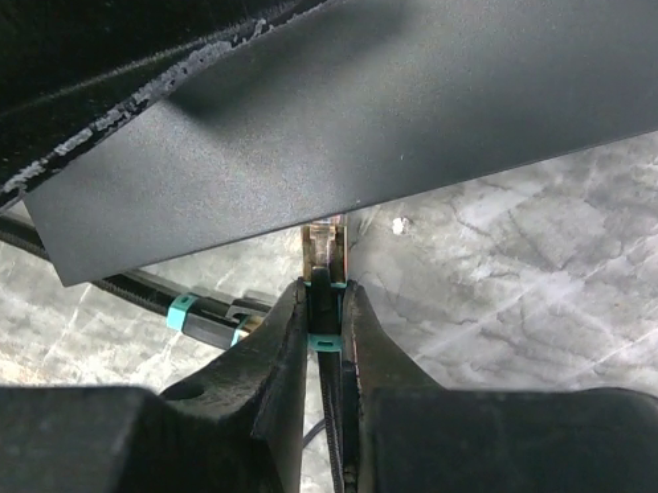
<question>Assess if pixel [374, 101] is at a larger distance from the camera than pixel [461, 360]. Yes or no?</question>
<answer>No</answer>
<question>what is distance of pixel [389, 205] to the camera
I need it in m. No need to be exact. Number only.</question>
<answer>0.14</answer>
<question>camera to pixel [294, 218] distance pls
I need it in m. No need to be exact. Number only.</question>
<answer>0.12</answer>
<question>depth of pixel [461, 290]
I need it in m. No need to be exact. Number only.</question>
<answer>0.14</answer>
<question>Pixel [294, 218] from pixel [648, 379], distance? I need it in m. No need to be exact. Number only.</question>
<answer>0.11</answer>
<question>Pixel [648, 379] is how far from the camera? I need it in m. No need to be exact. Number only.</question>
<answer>0.14</answer>
